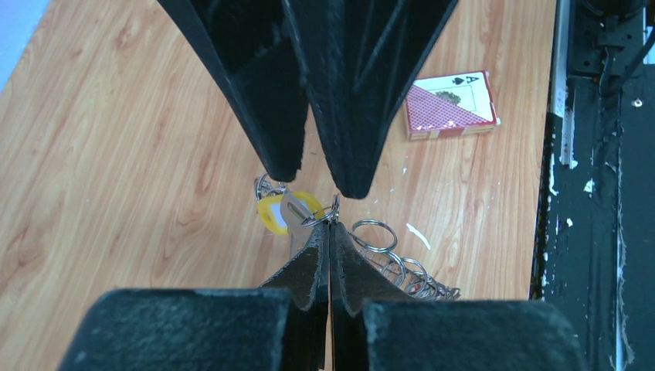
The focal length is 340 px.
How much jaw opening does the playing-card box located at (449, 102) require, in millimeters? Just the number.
90
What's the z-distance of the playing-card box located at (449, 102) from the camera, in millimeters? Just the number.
356
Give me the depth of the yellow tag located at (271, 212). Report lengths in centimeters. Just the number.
16.9
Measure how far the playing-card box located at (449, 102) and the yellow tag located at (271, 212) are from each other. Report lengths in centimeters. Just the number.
26.4
